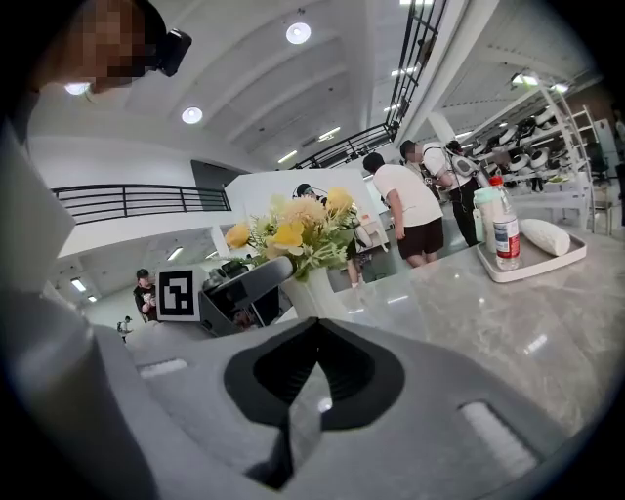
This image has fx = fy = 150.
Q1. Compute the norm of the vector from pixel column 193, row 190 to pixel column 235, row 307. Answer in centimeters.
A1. Estimated: 516.0 cm.

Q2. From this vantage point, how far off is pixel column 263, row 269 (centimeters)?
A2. Depth: 17.9 cm.

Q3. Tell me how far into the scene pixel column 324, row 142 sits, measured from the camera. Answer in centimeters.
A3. Somewhere near 713.7 cm.

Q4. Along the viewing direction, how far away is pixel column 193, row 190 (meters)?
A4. Depth: 3.512 m.

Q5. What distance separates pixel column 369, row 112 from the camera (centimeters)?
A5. The camera is 478.4 cm from pixel column 369, row 112.

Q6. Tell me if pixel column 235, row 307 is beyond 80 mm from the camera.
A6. Yes

